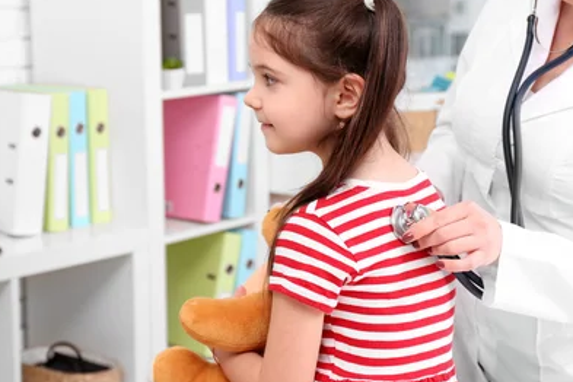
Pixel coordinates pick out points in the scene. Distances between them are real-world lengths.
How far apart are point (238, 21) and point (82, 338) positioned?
2.63 ft

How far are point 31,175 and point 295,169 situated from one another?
34.2 inches

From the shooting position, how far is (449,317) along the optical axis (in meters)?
1.21

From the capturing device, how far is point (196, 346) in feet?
8.46

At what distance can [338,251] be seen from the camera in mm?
1108

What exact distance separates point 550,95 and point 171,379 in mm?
622

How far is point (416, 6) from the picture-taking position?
121 inches

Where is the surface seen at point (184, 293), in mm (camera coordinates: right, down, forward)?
(-252, 254, 2683)

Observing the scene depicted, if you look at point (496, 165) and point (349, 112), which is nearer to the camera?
point (349, 112)

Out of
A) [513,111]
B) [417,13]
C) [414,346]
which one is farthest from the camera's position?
[417,13]

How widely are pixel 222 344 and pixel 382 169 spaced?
0.26m

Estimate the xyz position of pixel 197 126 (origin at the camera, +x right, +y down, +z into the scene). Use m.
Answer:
(-0.21, -0.15, 2.51)

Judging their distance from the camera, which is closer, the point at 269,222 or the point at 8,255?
the point at 269,222

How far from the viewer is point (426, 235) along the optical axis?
1.14 m

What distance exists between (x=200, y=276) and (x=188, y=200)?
8.2 inches

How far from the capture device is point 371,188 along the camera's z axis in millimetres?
1162

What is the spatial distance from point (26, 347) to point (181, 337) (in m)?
0.36

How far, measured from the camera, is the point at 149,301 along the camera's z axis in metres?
2.36

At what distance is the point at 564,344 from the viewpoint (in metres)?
1.46

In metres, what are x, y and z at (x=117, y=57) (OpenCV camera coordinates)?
(-0.36, -0.28, 2.29)

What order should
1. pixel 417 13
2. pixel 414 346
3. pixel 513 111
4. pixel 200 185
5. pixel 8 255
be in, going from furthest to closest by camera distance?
pixel 417 13 → pixel 200 185 → pixel 8 255 → pixel 513 111 → pixel 414 346

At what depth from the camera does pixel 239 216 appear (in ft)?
8.54

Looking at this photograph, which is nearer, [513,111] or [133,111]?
[513,111]
